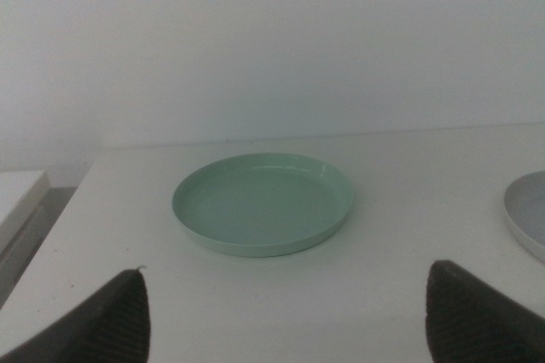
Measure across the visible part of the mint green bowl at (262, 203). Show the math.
Physical span ≈ 17.9 cm
Edge pixels: (173, 205), (351, 205)
Span in the image = 351 - 173 = 178 px
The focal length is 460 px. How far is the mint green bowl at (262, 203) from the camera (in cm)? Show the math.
Distance from the camera = focal length × physical span / span in the image = 460 × 17.9 / 178 = 46.3 cm
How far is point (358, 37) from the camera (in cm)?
57.6
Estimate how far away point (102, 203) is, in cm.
50.4
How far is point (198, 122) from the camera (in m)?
0.616
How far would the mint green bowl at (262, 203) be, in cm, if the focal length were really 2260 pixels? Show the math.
Distance from the camera = focal length × physical span / span in the image = 2260 × 17.9 / 178 = 227.3 cm
